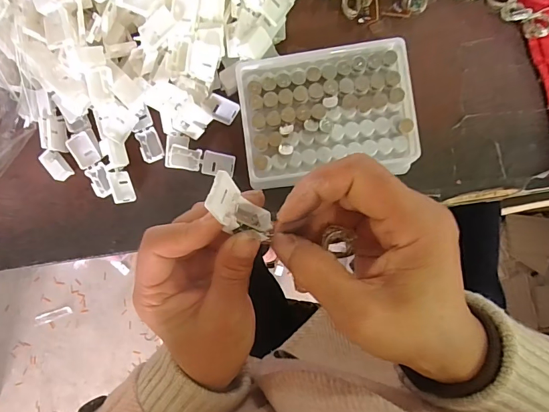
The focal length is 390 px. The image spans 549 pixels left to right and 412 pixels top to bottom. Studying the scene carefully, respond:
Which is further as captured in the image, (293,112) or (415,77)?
(415,77)

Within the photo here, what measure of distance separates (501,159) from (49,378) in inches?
45.12

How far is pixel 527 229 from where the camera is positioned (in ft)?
3.18

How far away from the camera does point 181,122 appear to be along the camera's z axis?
1.046 ft

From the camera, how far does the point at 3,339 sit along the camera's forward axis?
3.167 ft

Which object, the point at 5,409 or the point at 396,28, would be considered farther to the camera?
the point at 5,409

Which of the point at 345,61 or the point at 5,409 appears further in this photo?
the point at 5,409

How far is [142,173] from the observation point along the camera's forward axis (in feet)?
1.08

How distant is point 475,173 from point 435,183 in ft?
0.11

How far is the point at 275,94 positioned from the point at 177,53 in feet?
0.28

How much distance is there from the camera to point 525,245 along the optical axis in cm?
97.4

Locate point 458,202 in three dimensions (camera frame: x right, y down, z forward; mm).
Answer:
(150, -1, 352)

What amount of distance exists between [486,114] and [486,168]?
0.147 ft

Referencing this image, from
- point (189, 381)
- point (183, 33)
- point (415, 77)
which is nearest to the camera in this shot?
point (189, 381)

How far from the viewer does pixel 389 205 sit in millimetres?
182

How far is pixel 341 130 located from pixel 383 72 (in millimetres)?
55

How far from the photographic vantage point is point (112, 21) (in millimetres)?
306

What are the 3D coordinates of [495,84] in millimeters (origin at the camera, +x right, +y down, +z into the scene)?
(180, -99, 365)

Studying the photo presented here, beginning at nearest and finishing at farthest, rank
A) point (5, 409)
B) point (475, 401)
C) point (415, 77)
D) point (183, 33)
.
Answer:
1. point (475, 401)
2. point (183, 33)
3. point (415, 77)
4. point (5, 409)

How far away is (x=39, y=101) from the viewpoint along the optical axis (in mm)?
318

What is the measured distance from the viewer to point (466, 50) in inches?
14.33

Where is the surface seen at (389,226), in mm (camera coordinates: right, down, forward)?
(50, 10, 186)
